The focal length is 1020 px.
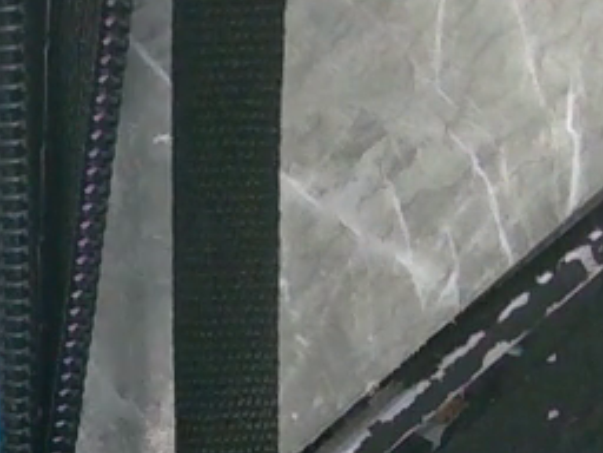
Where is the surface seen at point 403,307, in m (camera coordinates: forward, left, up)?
(0.286, -0.027, -0.023)

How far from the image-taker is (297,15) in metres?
0.270

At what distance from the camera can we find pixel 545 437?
0.301 meters

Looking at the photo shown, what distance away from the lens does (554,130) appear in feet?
0.958

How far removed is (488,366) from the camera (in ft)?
0.967

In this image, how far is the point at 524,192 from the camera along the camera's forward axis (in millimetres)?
292

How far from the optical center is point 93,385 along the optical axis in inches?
10.37

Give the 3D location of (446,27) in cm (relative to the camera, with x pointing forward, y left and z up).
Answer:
(28.1, -3.5, 5.0)

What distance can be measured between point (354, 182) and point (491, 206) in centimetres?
3.8

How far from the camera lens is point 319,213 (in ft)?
0.909

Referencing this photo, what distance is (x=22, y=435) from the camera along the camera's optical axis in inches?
4.13

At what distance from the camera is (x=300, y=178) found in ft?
0.901

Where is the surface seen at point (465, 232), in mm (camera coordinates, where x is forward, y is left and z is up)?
(288, -42, -2)
